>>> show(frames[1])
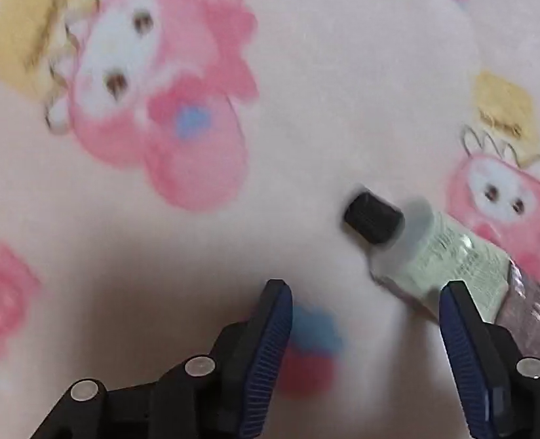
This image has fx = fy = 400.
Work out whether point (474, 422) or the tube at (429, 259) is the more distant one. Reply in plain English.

Of the two, point (474, 422) and the tube at (429, 259), the farther is the tube at (429, 259).

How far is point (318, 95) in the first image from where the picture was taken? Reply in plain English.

Point (318, 95) in the first image is at a depth of 126 millimetres.

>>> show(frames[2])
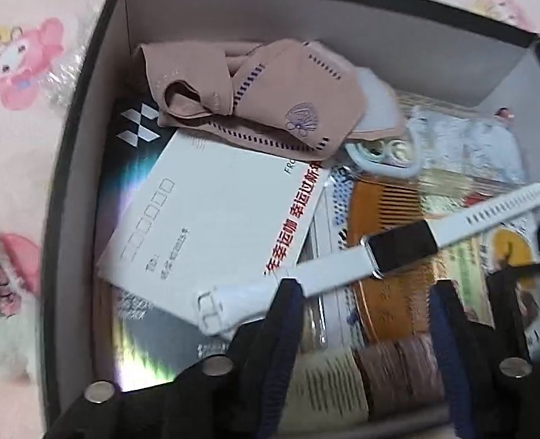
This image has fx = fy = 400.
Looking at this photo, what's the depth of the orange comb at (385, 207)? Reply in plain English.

The orange comb at (385, 207) has a depth from the camera of 223 millimetres.

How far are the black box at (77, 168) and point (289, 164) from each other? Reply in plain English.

Measured point to point, the black box at (77, 168) and point (289, 164) are 116 millimetres apart.

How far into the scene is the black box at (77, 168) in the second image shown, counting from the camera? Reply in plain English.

The estimated depth of the black box at (77, 168) in the second image shown from the camera is 158 millimetres.

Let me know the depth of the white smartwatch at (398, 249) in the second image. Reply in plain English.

The depth of the white smartwatch at (398, 249) in the second image is 206 millimetres.

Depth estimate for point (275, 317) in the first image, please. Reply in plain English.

Measured from the camera, point (275, 317) in the first image is 100 millimetres away.

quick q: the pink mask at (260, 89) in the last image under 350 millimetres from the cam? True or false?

True.

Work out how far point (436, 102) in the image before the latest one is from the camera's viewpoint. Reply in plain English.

Looking through the camera, point (436, 102) in the image before the latest one is about 137 millimetres away.

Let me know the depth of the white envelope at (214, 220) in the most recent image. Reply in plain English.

The white envelope at (214, 220) in the most recent image is at a depth of 204 millimetres.

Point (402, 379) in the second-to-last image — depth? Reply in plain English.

Measured from the camera, point (402, 379) in the second-to-last image is 120 millimetres away.

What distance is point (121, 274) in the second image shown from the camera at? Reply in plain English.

Measured from the camera, point (121, 274) in the second image shown is 185 millimetres away.

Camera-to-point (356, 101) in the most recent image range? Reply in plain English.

Measured from the camera, point (356, 101) in the most recent image is 224 millimetres away.

